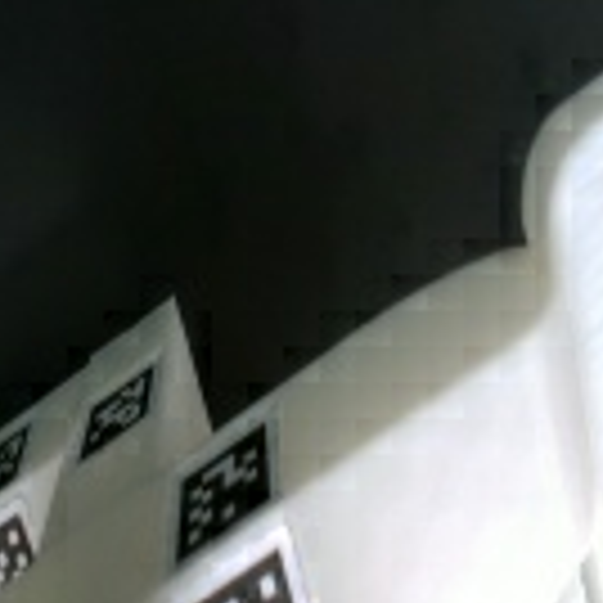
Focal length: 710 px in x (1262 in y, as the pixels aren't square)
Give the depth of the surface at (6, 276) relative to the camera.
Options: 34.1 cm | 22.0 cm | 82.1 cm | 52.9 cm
22.0 cm

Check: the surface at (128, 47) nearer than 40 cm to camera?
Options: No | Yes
Yes

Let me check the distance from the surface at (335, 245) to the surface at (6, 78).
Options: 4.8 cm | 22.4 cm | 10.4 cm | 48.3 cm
10.4 cm

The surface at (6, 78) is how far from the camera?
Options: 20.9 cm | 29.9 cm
20.9 cm

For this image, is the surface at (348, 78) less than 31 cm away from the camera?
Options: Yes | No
Yes

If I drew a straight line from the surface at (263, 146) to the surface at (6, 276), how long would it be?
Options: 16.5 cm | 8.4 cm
8.4 cm

